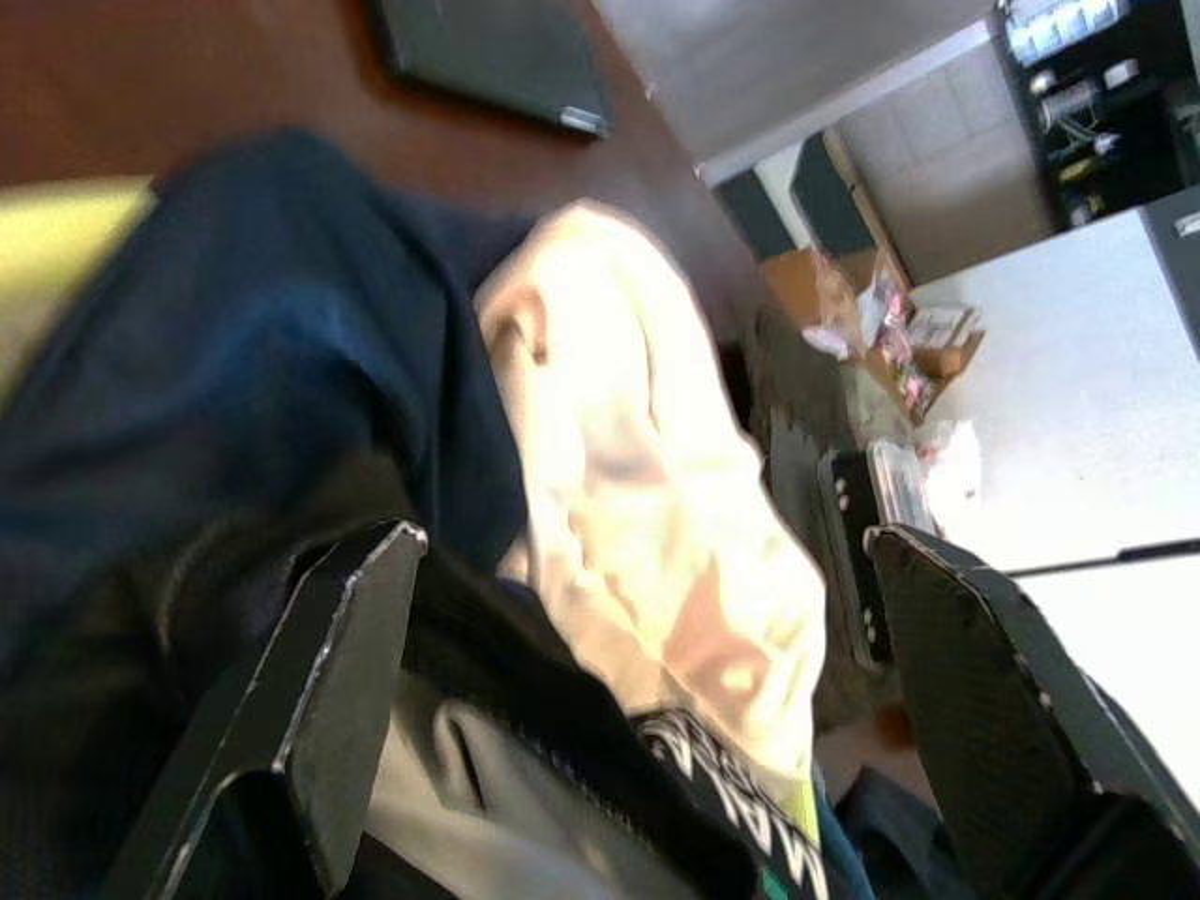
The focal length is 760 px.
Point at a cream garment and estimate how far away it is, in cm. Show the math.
Position in the image: (668, 572)
Edge pixels: (514, 253), (748, 761)
Size in the image = sqrt((748 - 514)^2 + (761 - 253)^2) = 559 px
Actual size: about 17.9 cm
Distance from the camera = focal length * actual size / size in the image = 760 * 17.9 / 559 = 24.3 cm
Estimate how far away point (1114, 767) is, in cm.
6.5
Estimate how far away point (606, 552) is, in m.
0.238
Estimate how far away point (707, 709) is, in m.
0.240
